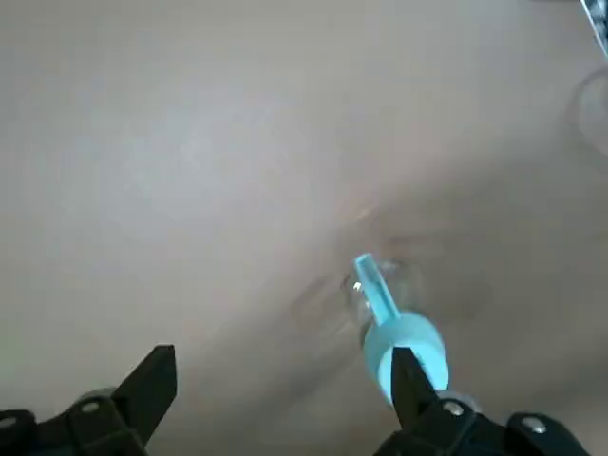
Which one's further back, pixel 184,366 or pixel 419,365? Answer in a sentence. -> The more distant is pixel 184,366.
Depth of pixel 438,128 from the viewer? Tell me briefly. -> 0.434 metres.
Give the depth of pixel 2,159 relative to the camera. Answer in a sentence. -> It's roughly 0.466 metres from the lens.
What depth does the camera see pixel 136,183 at? Tell me briefly. -> Estimated at 0.464 metres.
What's the z-distance of pixel 131,294 from the camera? Answer in a sentence. -> The camera is 0.491 metres from pixel 131,294.
If you stretched a string from pixel 184,366 straight to pixel 131,294, how long would it be? Tell me briefly. -> About 0.122 metres, straight-line.
Is pixel 443,327 out past 0.67 metres from the camera? -> no
